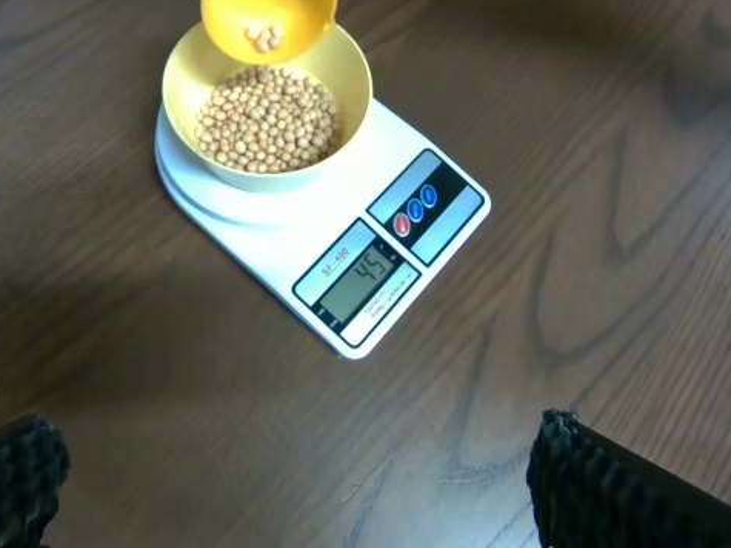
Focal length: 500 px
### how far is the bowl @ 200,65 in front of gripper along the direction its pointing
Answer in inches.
Looks like 10.3 inches.

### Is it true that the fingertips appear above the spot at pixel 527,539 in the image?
Yes.

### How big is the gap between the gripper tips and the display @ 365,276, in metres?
Looks like 0.227 metres.

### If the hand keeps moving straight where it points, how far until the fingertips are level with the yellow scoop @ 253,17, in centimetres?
Estimated 21.5 centimetres.

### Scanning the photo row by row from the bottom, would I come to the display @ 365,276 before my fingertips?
No.

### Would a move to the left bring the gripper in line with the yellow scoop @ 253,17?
yes

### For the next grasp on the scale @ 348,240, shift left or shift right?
Right, that's it.

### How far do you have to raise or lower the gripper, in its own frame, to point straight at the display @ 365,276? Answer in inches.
The up/down offset of the display @ 365,276 from the tool axis, in the gripper's frame, is 2.7 inches down.

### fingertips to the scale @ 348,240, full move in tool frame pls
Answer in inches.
The TCP reaches the scale @ 348,240 after a tool-frame translation of 1.2 inches to the right, 2.0 inches down and 8.9 inches forward.

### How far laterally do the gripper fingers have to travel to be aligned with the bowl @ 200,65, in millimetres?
Roughly 62 millimetres to the left for the bowl @ 200,65.

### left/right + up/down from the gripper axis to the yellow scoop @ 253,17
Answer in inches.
The alignment correction needed for the yellow scoop @ 253,17 in the gripper frame is 1.0 inches to the left and 3.0 inches up.

